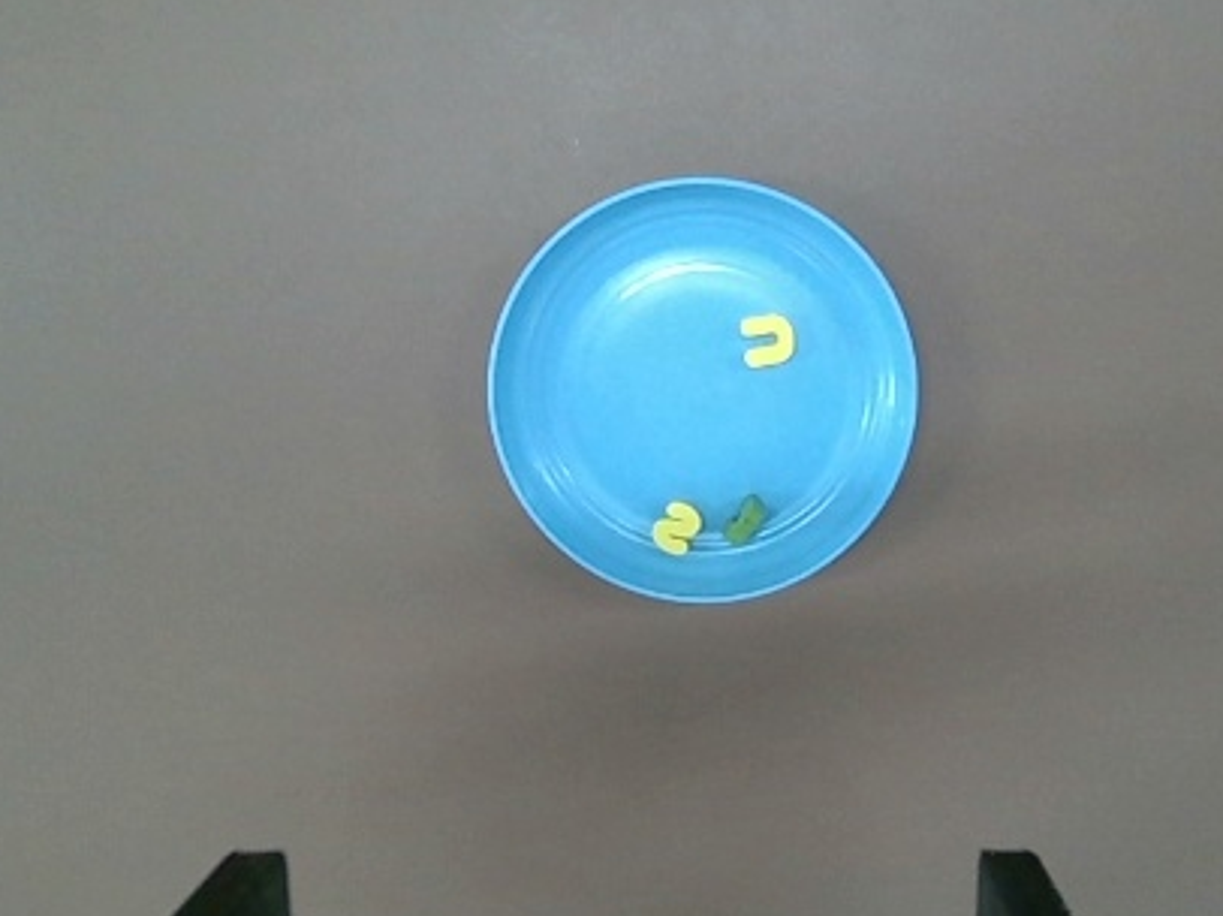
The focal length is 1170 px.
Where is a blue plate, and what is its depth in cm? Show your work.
Position in the image: (706, 348)
Edges: (489, 390), (917, 390)
Apparent span = 917 - 489 = 428 px
Physical span ≈ 19.7 cm
Depth = focal length * physical span / apparent span = 1170 * 19.7 / 428 = 53.9 cm
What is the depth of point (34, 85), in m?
0.544
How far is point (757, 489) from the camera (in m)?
0.562
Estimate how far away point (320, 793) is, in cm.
59.6
